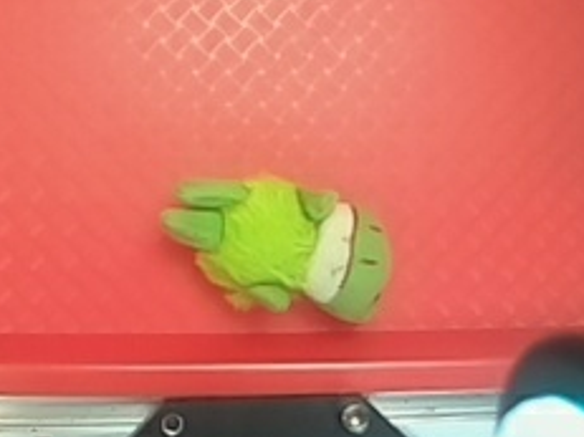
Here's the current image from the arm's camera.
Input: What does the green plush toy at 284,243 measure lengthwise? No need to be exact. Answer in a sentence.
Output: Measured along its longest side, the green plush toy at 284,243 is about 8 cm.
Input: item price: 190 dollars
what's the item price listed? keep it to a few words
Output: 190 dollars
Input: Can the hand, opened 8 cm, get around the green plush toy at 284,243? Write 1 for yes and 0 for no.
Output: 1
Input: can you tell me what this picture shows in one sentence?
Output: a fuzzy green toy with a green and white head is lying on its side on a red textured surface, with metal and black parts along the bottom edge.
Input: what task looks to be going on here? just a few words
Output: probably picking up an object
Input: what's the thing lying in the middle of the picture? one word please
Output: toy
